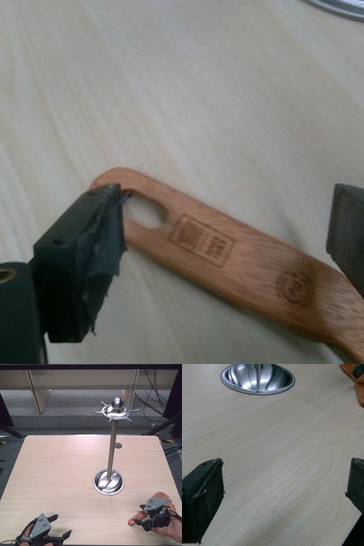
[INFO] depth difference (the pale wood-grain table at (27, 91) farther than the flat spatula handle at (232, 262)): 3.9 cm.
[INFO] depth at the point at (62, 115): 14.1 cm.
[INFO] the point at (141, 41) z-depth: 15.6 cm.
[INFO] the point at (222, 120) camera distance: 13.9 cm.
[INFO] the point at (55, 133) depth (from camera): 13.8 cm.
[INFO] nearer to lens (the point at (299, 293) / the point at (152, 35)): The point at (299, 293).
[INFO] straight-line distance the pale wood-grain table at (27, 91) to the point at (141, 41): 5.6 cm.
